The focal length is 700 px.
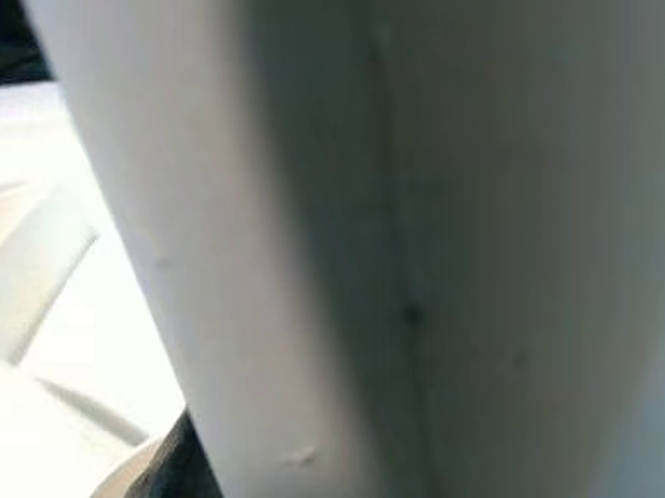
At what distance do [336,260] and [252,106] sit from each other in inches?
0.50

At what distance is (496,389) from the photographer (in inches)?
2.18

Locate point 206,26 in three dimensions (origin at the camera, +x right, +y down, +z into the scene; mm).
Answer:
(-9, -16, 49)

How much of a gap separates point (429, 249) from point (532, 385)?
0.050 ft

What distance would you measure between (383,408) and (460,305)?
0.43 inches

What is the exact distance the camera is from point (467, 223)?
51mm

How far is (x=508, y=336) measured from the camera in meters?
0.054

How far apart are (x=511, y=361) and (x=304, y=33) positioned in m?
0.030

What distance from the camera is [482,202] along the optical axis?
50 mm

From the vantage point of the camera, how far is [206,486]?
0.211ft

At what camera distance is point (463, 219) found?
0.051m

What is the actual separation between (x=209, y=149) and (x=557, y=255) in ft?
0.093

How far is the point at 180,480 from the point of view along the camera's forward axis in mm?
65

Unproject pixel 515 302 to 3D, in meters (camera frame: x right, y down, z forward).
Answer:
(0.014, 0.004, 0.053)

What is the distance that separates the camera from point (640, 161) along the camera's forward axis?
6.7 cm

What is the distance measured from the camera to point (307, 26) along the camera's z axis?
0.046 metres

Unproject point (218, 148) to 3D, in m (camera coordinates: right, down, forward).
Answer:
(-0.008, -0.008, 0.053)
